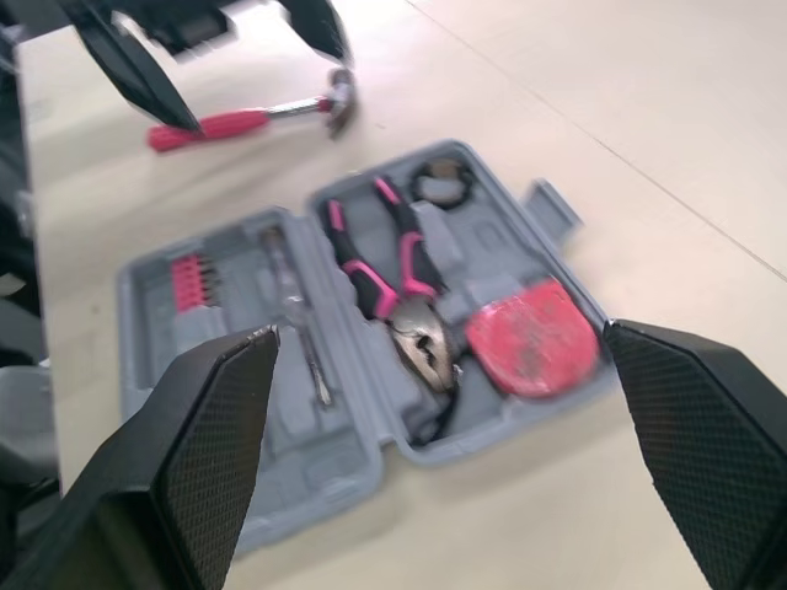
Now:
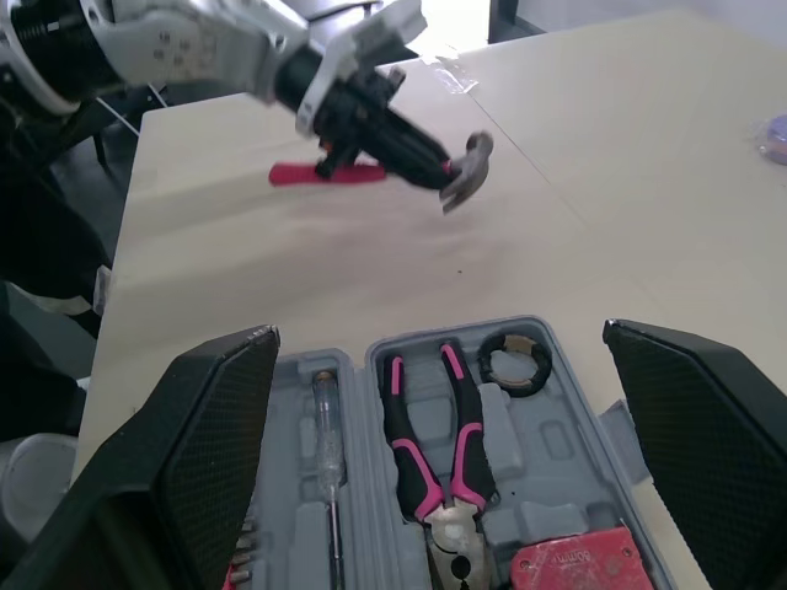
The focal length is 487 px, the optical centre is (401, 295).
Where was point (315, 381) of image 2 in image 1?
[262, 239]
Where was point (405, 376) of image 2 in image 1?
[345, 215]
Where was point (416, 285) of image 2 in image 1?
[341, 145]
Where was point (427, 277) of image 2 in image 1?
[350, 136]
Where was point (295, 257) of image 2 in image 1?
[218, 146]
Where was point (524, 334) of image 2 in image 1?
[447, 158]
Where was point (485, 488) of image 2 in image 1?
[433, 281]
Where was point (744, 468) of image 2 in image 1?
on the gripper
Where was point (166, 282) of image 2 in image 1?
[93, 196]
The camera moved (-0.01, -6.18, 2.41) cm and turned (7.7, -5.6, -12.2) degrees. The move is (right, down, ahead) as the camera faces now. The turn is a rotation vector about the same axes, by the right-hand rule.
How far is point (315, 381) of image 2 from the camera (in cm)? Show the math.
Match in image 1: (262, 239)
Lens distortion: small
Corrected for the turn = (262, 239) rotated by (-7.7, 5.6, 12.2) degrees = (321, 283)
Disparity in y = 283 - 381 = -98 px
Pixels from centre = 283 - 295 = -12 px
Depth = (focal length * move down - pixels from centre * move ahead) / disparity = (487 * (-6.18) - (-12) * 2.41) / (-98) = (-3009.66 - (-28.92)) / (-98) = -2980.74 / (-98) = 30.4 cm
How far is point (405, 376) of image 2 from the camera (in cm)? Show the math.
Match in image 1: (345, 215)
Lens distortion: small
Corrected for the turn = (345, 215) rotated by (-7.7, 5.6, 12.2) degrees = (404, 276)
Disparity in y = 276 - 376 = -100 px
Pixels from centre = 276 - 295 = -19 px
Depth = (focal length * move down - pixels from centre * move ahead) / disparity = (487 * (-6.18) - (-19) * 2.41) / (-100) = (-3009.66 - (-45.79)) / (-100) = -2963.87 / (-100) = 29.6 cm
